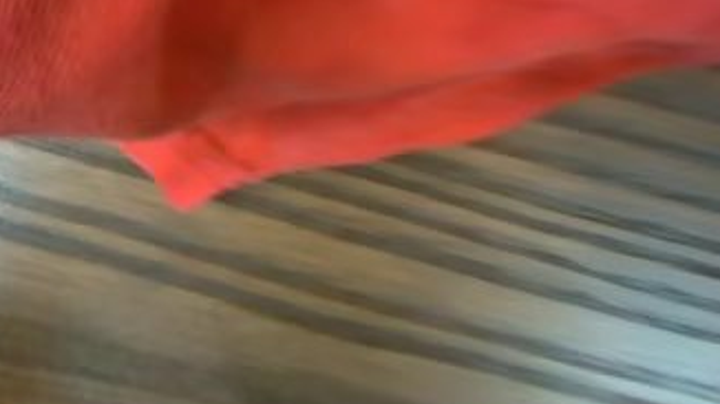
pixel [442, 316] z distance from camera: 0.16 metres.
range to pixel [87, 356]: 0.16 metres.
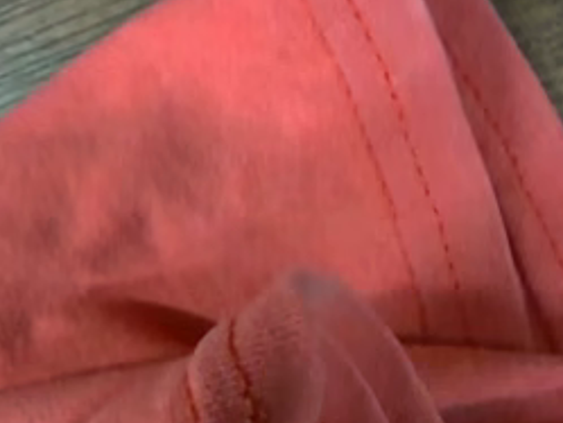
pixel [503, 299] z distance from camera: 0.11 metres.
range to pixel [177, 118]: 0.12 metres.
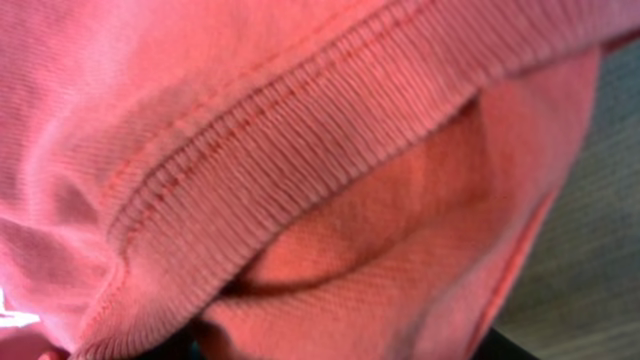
pixel [548, 303] z distance from camera: 0.09 metres.
range to pixel [574, 180]: 0.08 metres.
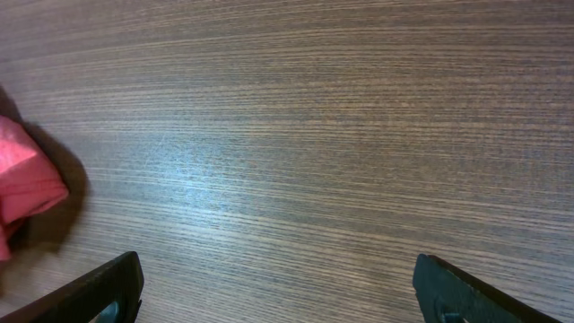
pixel [244, 274] z distance from camera: 0.19 metres.
range to pixel [459, 212]: 0.16 metres.
